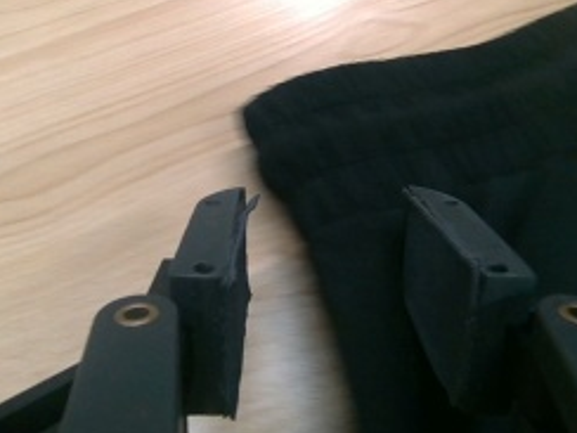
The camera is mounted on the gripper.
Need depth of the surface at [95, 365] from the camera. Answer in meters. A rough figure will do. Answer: 0.06
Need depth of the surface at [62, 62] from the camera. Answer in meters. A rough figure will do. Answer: 0.16
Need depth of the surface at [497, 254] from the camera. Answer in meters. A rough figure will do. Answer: 0.08
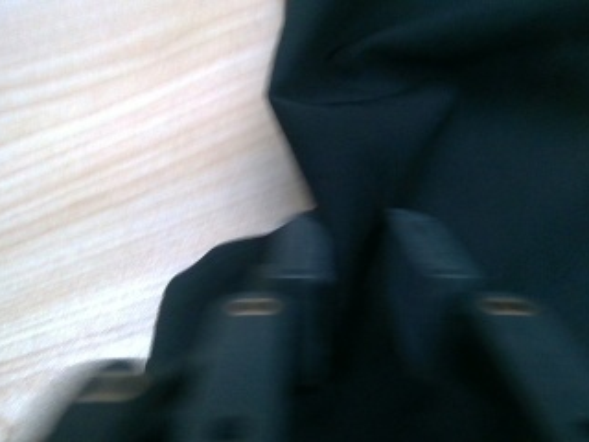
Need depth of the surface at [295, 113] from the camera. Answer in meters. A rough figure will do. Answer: 0.13
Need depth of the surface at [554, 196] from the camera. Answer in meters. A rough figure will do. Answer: 0.13
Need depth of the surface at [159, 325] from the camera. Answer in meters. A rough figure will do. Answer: 0.11
